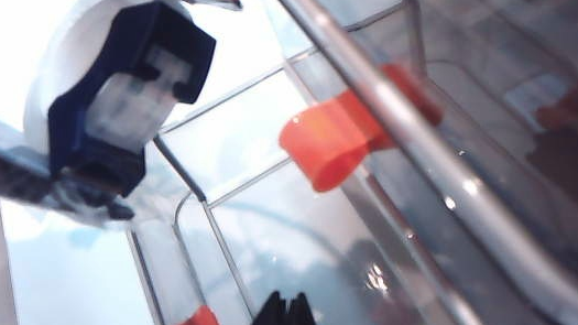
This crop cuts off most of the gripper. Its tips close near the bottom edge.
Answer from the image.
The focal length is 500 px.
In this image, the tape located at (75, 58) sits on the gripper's left.
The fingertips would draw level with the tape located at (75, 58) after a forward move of 3 cm.
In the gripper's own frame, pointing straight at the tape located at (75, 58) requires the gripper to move up.
